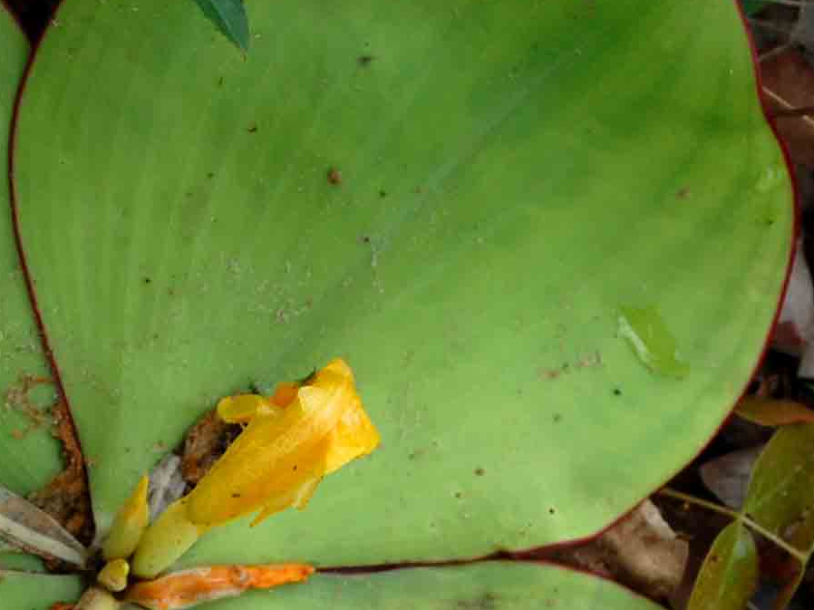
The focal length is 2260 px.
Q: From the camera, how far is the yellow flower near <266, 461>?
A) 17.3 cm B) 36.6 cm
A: B)
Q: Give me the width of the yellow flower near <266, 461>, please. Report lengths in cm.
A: 2.2 cm
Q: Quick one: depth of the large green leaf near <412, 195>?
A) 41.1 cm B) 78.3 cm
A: A)
